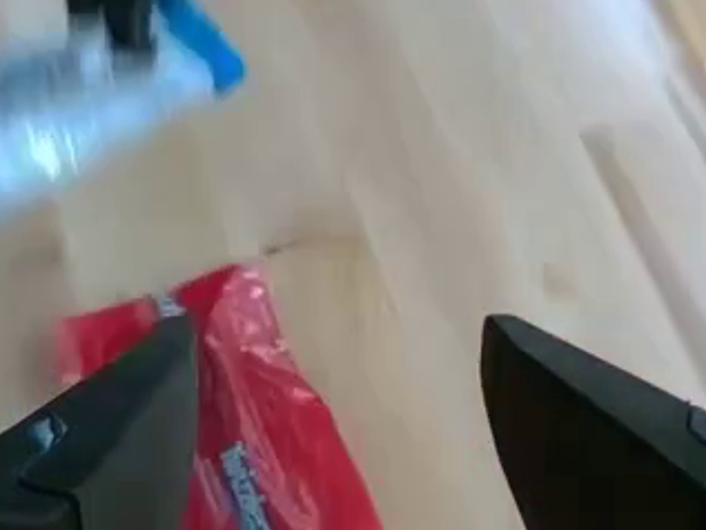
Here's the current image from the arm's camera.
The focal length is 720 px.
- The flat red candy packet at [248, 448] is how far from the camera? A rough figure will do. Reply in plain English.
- The camera is 0.20m from the flat red candy packet at [248, 448].
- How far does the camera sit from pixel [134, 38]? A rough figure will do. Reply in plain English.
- Somewhere near 0.15m.
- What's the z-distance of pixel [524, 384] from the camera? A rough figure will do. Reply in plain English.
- 0.10m.
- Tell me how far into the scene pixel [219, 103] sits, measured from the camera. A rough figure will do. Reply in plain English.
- 0.23m.
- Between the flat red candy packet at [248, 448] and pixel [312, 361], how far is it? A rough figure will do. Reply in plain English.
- I get 0.03m.
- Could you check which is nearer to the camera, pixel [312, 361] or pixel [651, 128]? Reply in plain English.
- Pixel [312, 361] sits closer.
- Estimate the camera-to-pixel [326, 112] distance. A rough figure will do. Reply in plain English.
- That's 0.24m.
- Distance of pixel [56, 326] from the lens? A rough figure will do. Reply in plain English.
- That's 0.20m.
